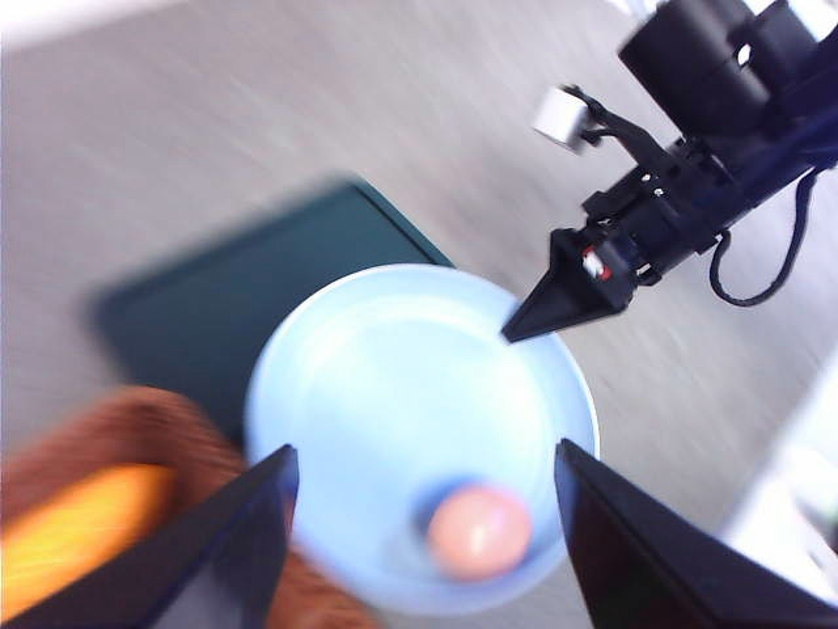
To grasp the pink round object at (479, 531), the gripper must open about 0.050m.
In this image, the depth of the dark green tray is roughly 0.460m.
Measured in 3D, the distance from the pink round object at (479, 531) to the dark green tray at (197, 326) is 0.285m.
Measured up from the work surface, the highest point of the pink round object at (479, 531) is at 0.131m.
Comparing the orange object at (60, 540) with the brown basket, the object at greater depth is the brown basket.
